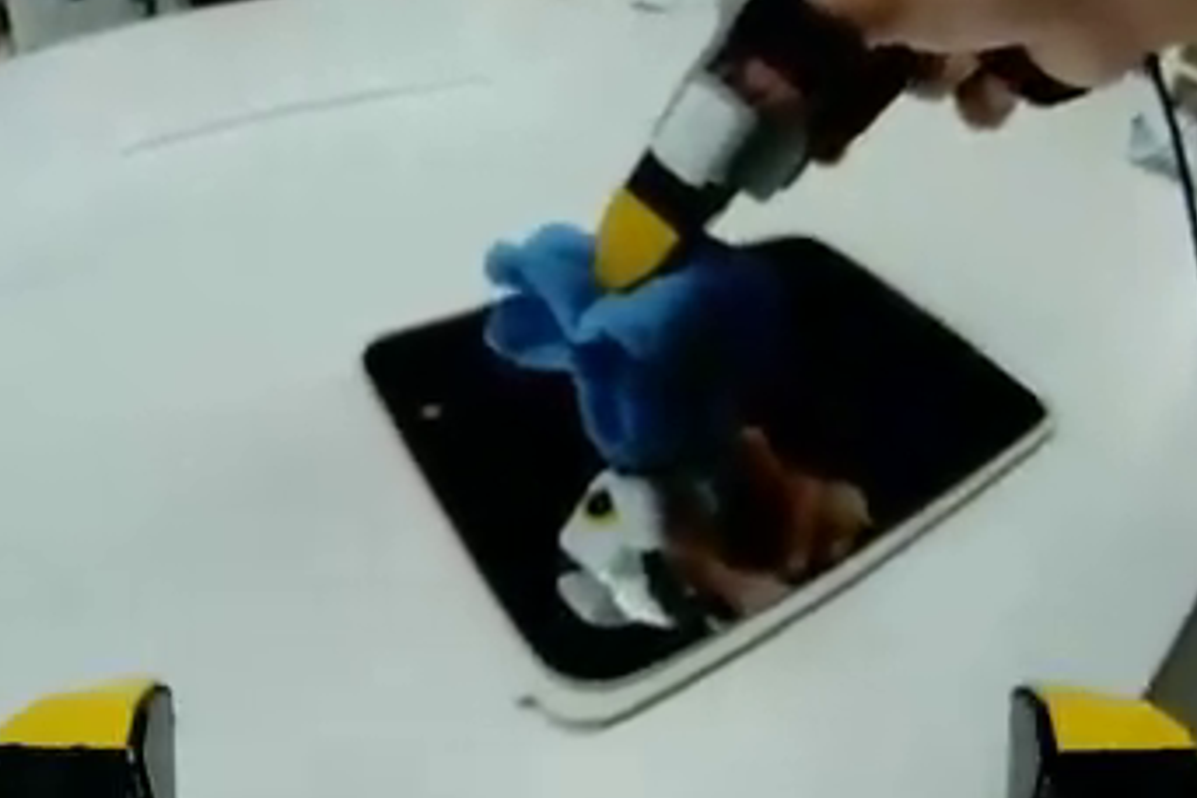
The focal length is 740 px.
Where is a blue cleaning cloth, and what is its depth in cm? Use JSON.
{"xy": [666, 351], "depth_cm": 23.1}
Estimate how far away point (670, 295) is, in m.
0.240
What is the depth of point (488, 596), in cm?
19.0
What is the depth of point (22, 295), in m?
0.296
